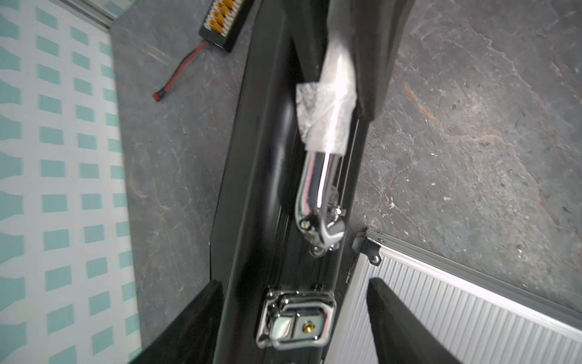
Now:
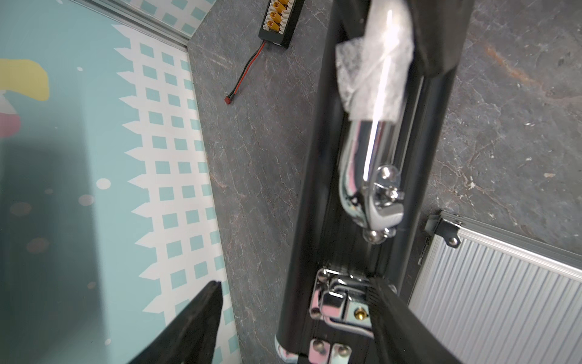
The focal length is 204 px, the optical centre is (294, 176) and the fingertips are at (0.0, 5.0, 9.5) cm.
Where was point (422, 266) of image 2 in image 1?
[349, 284]
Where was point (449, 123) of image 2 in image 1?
[376, 147]
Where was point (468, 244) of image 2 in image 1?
[388, 262]
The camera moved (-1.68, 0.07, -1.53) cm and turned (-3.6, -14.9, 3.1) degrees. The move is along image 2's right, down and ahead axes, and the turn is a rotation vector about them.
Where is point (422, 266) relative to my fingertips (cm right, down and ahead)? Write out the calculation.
Match in image 1: (349, 284)
Lens distortion: small, but non-square pixels can throw off triangulation
Estimated depth ≈ 19.9 cm
Right of the camera ≈ 12.5 cm
Down from the camera ≈ 8.3 cm
Offset = (right, down, depth) - fingertips = (12.5, 8.3, 19.9) - (0.0, 5.0, 9.5) = (12.5, 3.3, 10.4) cm
Would closing now pinch that exact spot? no
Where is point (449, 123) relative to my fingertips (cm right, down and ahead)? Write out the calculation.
Match in image 1: (376, 147)
Lens distortion: small
Corrected for the turn = (376, 147) rotated by (3.6, 14.9, -3.1) degrees = (446, 121)
Parallax in x = 446 - 449 = -3 px, too small to triangulate
Estimated depth ≈ 23.1 cm
Right of the camera ≈ 17.7 cm
Down from the camera ≈ -5.6 cm
Offset = (right, down, depth) - fingertips = (17.7, -5.6, 23.1) - (0.0, 5.0, 9.5) = (17.7, -10.6, 13.6) cm
Would closing now pinch that exact spot? no
